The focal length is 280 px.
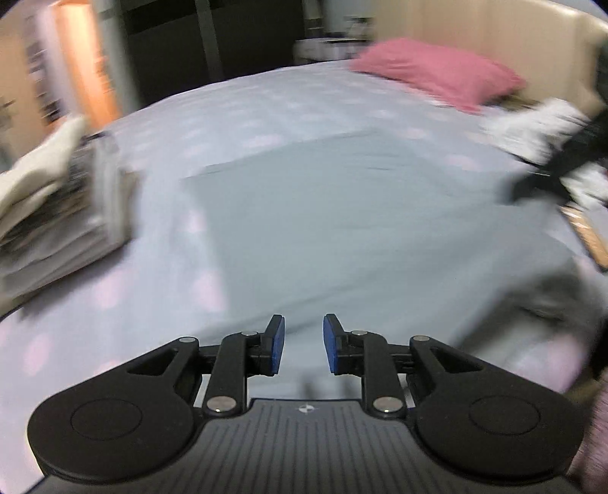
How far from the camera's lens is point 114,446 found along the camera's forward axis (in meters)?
0.04

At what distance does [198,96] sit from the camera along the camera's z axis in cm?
104.5

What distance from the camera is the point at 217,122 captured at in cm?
72.5

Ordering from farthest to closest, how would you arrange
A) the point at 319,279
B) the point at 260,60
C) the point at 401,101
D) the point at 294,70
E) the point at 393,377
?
the point at 260,60
the point at 294,70
the point at 401,101
the point at 319,279
the point at 393,377

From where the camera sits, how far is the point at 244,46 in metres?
1.67

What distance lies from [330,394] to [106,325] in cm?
28.4

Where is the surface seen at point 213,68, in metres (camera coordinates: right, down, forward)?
(-0.707, -1.426, 1.730)

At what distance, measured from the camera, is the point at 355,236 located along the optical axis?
0.36 m

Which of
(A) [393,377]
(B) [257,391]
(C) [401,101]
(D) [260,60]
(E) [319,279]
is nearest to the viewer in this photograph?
(A) [393,377]

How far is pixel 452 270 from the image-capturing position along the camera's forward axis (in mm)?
302

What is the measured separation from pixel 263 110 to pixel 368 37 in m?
1.23

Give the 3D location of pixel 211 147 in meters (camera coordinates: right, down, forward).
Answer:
(-0.220, -0.250, 0.598)

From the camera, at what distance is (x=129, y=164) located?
61.9 centimetres

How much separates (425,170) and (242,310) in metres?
0.39

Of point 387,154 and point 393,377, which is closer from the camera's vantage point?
point 393,377

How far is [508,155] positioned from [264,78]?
109.1 centimetres

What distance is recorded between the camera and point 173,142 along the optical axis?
0.67m

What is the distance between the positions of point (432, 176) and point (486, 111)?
21.89 inches

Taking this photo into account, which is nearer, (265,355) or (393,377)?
(393,377)

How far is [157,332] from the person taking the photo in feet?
0.91

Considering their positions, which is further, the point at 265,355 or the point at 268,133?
the point at 268,133

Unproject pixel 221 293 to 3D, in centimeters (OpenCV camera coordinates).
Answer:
(-9.6, 4.5, 31.0)

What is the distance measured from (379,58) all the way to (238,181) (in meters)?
0.95
